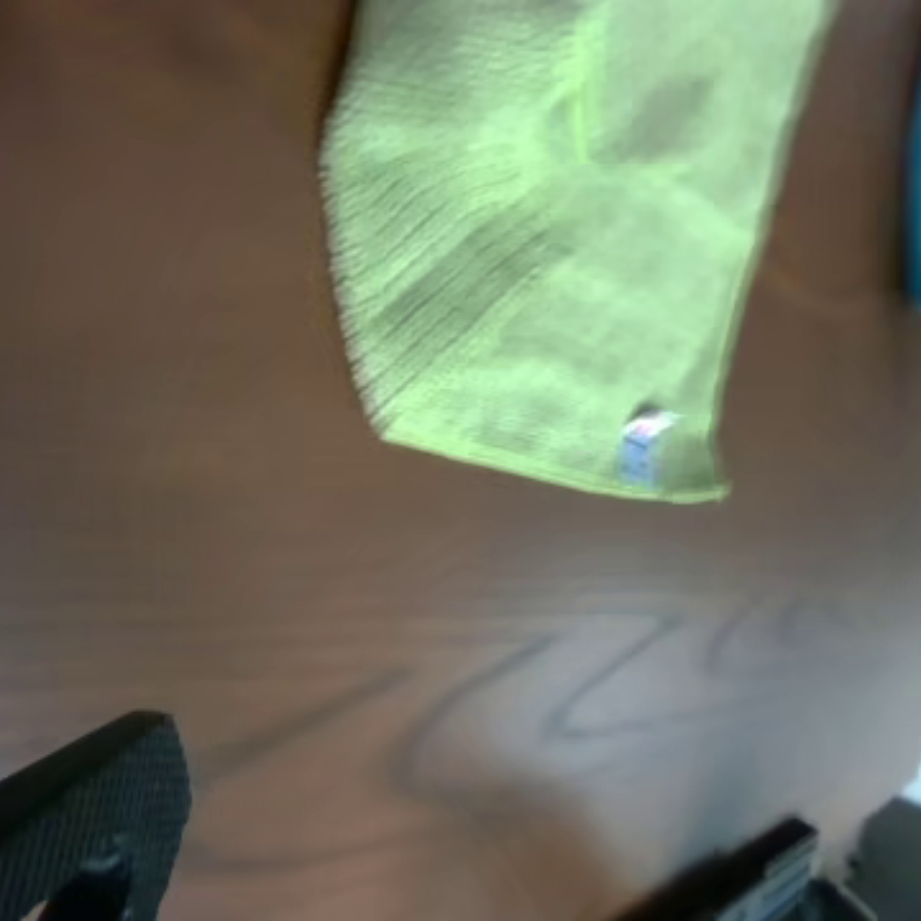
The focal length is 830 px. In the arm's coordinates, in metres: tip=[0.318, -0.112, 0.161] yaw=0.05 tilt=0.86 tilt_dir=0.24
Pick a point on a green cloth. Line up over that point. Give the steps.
Green cloth: at (558, 141)
Spot straight below the gripper: (29, 453)
Offset right in the picture ≈ 0.183 m
Offset up in the picture ≈ 0.079 m
Picture right, in the arm's axes = (cos(yaw), sin(yaw)) = (cos(0.05), sin(0.05)) = (0.999, 0.050)
Picture up, in the arm's axes = (-sin(yaw), cos(yaw)) = (-0.050, 0.999)
Move = offset right × picture right + offset up × picture up = 0.183 × (0.999, 0.050) + 0.079 × (-0.050, 0.999) = (0.179, 0.088) m
Target = tip + move = (0.318, -0.112) + (0.179, 0.088) = (0.497, -0.024) m
Length of the move = √(0.179² + 0.088²) = 0.199 m
Lined up before moving (within 0.02 m)? 0.199 ≥ 0.02, so no
